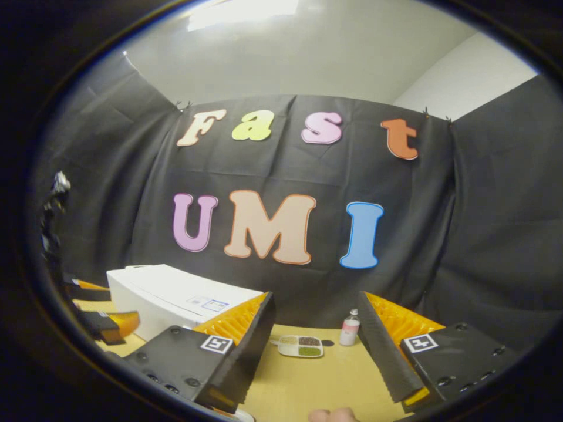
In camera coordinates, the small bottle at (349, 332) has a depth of 0.521 m.
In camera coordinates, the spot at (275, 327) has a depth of 0.677 m.
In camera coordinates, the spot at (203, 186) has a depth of 0.867 m.
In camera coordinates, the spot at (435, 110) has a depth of 0.774 m.
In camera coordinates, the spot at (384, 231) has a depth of 0.701 m.
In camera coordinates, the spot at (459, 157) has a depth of 0.556 m.
